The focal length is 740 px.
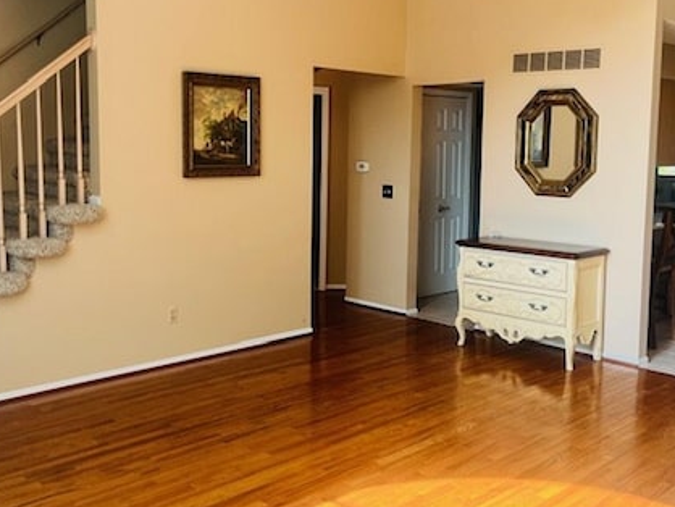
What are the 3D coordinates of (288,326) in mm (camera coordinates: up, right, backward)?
(-576, -383, -5958)

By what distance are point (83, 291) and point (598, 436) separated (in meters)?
3.20

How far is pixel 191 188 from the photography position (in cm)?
522

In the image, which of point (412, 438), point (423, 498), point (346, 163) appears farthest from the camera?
point (346, 163)

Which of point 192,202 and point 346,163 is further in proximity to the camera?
point 346,163

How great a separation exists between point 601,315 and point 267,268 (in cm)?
251

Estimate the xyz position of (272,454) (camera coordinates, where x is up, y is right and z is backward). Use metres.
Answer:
(-0.99, -0.32, -3.76)

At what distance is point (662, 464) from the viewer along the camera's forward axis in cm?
357

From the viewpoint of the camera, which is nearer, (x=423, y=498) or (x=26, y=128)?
(x=423, y=498)

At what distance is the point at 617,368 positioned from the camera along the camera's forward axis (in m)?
5.12

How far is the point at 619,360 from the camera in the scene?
5256 millimetres

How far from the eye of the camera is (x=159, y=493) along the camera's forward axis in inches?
133

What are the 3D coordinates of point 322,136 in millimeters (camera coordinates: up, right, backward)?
(1181, -152, -7461)

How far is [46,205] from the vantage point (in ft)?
15.8

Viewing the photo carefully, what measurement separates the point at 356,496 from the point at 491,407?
1365 millimetres

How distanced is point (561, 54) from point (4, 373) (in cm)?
433

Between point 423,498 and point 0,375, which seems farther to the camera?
point 0,375

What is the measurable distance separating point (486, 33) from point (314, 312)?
286 cm

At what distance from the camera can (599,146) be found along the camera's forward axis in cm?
524

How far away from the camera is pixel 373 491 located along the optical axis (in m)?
3.36

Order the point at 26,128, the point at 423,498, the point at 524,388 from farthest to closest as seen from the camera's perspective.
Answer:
the point at 26,128, the point at 524,388, the point at 423,498

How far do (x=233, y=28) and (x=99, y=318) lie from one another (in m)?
2.19

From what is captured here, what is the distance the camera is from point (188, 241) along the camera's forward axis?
17.3ft
